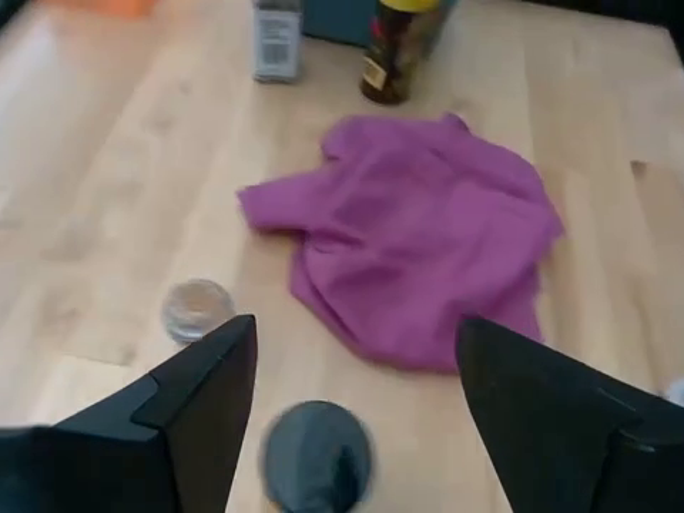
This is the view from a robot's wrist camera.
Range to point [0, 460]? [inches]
approx. 1.3 inches
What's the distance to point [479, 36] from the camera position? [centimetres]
approx. 53.7 centimetres
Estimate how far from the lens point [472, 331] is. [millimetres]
approx. 98 millimetres
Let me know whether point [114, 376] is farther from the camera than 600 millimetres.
no
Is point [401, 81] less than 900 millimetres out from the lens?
yes
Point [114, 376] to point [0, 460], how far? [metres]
approx. 0.284 metres
